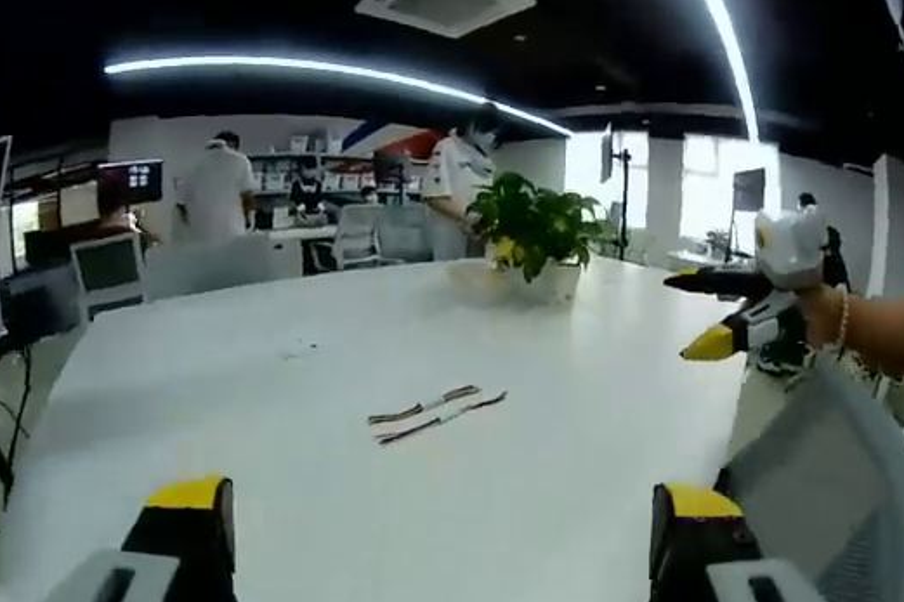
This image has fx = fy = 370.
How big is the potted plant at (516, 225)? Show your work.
Physical size ≈ 32.9 cm
Edges: (472, 204), (589, 261)
Size in pixels = √((589 − 472)² + (261 − 204)²) = 130 px
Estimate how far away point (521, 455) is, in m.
0.348
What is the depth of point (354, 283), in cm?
107.7
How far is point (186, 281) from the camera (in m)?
0.903
